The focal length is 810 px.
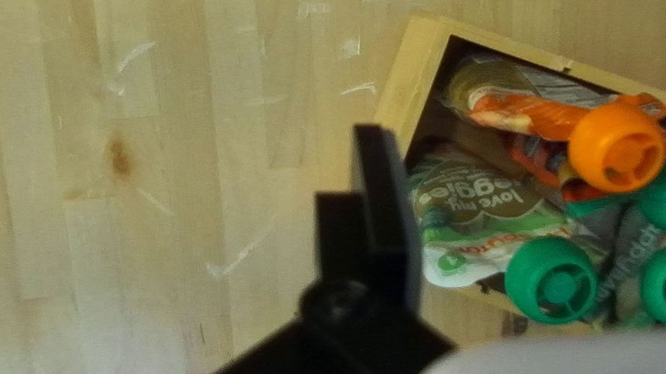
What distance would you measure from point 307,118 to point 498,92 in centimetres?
12.4

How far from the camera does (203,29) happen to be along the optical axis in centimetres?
42.1

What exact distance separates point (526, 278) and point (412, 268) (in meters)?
0.185

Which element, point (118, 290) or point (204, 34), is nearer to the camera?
point (204, 34)

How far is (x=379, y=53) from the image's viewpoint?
441 millimetres

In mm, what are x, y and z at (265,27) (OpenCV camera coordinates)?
(-36, -85, 426)

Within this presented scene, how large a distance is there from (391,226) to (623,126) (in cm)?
18.7

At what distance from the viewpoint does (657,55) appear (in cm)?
47.1

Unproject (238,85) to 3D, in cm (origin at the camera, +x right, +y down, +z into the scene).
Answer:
(-5.1, -5.5, 43.2)

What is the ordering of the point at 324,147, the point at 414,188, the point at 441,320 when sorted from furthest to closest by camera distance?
the point at 441,320 > the point at 324,147 > the point at 414,188

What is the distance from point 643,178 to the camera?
0.976 ft

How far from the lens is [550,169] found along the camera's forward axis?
37.4cm

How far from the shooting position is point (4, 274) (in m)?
0.437

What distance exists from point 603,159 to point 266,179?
0.206 metres

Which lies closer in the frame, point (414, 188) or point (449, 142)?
point (414, 188)

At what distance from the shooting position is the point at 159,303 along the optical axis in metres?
0.458

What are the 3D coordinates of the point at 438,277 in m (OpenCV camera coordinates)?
(0.041, 0.036, 0.325)

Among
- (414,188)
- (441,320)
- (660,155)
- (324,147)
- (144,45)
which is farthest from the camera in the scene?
(441,320)

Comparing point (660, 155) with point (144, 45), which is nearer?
point (660, 155)

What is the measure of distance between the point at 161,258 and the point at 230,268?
0.129 feet

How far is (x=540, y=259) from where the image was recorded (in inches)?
11.84

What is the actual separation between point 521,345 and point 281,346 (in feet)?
0.118

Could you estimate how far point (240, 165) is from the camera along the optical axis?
0.444 metres
